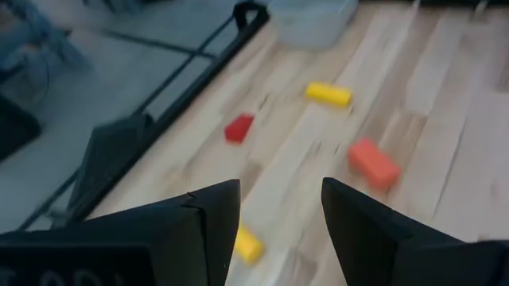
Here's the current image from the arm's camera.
Does hugging the right side of the frame give more or less clearance from the orange block @ (370, 160) than hugging the left side?
less
Which side of the image centre is crowded by the orange block @ (370, 160), left or right?
right
